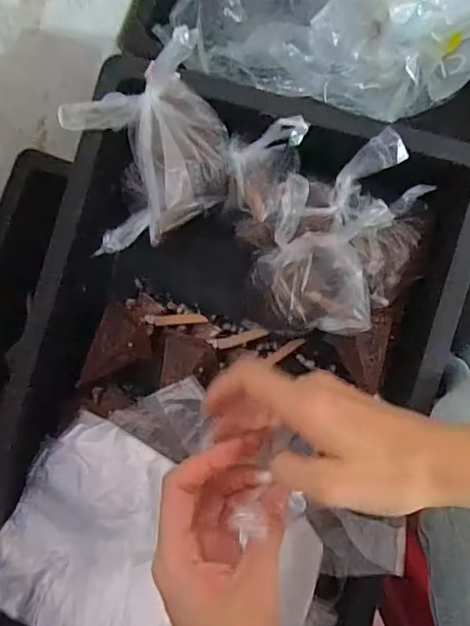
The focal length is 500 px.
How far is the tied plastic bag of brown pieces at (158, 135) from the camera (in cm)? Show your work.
Edges: (173, 30), (221, 201)
Actual size ≈ 12.6 cm
Size in the image = √((221 - 173)² + (201 - 30)²) = 178 px
Depth = focal length · actual size / size in the image = 500 · 12.6 / 178 = 35.4 cm
